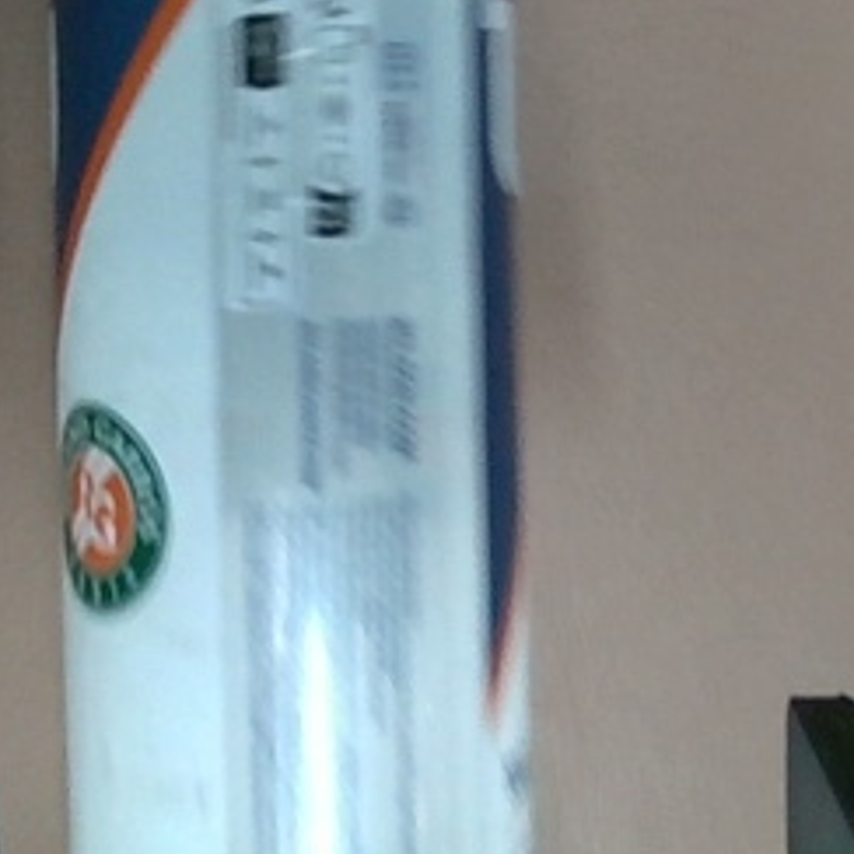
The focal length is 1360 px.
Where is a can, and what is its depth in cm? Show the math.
Position in the image: (281, 8)
Opposite edges: (62, 453), (513, 442)
Size in the image = sqrt((513 - 62)^2 + (453 - 442)^2) = 451 px
Physical size ≈ 6.0 cm
Depth = focal length * physical size / size in the image = 1360 * 6.0 / 451 = 18.1 cm
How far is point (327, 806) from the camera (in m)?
0.17
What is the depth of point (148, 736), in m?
0.17
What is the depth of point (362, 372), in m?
0.17
